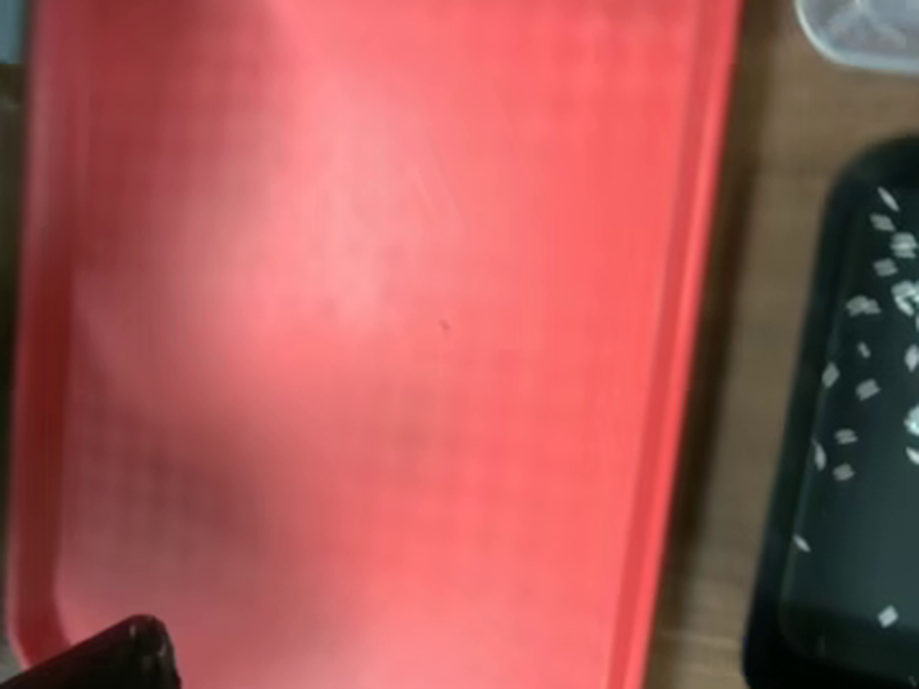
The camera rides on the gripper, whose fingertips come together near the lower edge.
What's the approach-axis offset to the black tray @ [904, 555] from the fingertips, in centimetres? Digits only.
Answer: 15.5
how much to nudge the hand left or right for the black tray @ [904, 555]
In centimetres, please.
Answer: right 11.1
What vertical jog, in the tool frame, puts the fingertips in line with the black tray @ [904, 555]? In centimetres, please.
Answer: down 10.5
